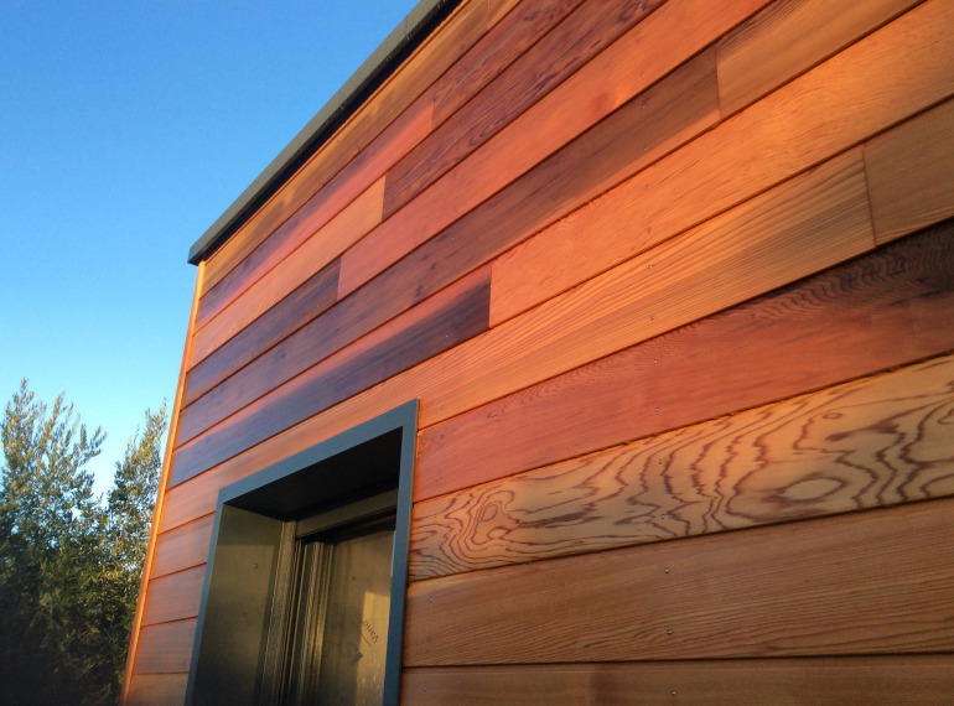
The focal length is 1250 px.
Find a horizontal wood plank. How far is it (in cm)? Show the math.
Location: (487, 229)
Edge pixels: (190, 396), (710, 84)
Span in the image = √((710 − 190)² + (396 − 84)²) = 606 px
Physical span ≈ 140.7 cm
Distance from the camera = focal length × physical span ÷ span in the image = 1250 × 140.7 ÷ 606 = 290.2 cm
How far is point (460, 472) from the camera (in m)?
2.728
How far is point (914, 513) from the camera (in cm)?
198.6
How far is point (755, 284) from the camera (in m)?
2.271
